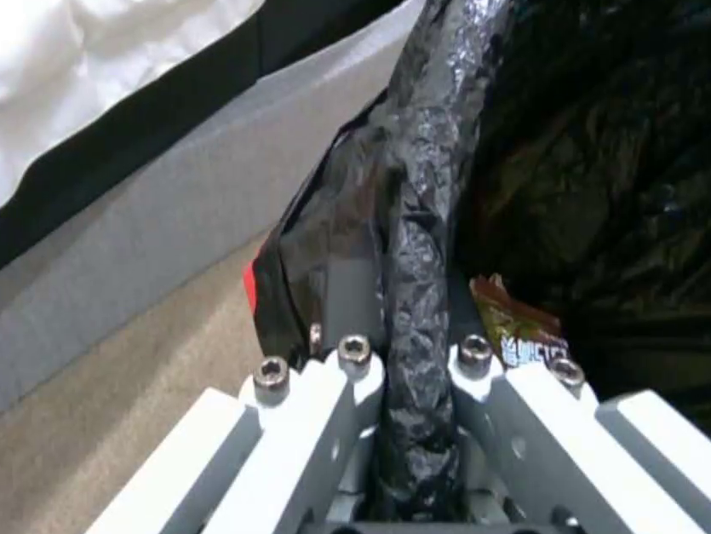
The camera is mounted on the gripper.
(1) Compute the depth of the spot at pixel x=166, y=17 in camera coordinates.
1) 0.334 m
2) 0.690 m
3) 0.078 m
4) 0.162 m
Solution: 1
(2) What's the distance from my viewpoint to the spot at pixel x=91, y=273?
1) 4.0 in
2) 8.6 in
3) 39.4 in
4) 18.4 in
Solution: 4
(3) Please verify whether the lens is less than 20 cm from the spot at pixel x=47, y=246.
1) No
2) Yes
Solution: 1
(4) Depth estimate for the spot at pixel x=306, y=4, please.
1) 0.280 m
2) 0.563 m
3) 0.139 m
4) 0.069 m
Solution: 2
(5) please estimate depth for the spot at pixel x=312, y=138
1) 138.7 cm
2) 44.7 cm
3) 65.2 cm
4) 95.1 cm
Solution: 3
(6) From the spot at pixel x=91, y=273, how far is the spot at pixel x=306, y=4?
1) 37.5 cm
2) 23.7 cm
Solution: 1
